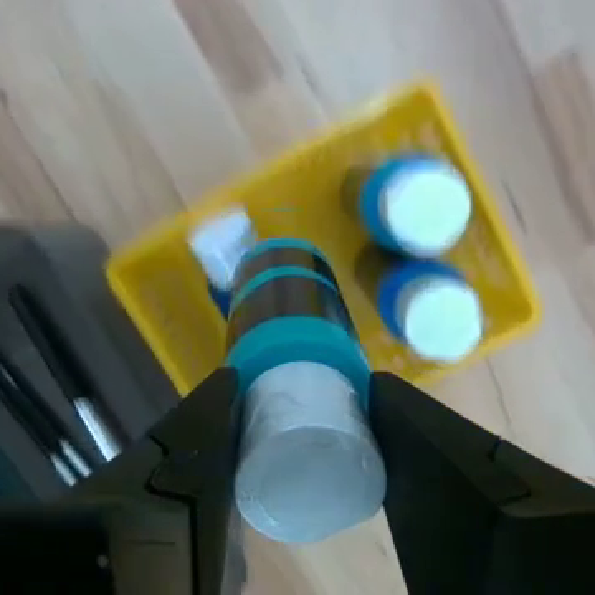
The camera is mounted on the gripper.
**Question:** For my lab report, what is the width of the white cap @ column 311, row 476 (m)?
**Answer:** 0.023 meters.

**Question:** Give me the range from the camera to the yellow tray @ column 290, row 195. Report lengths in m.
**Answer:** 0.270 meters.

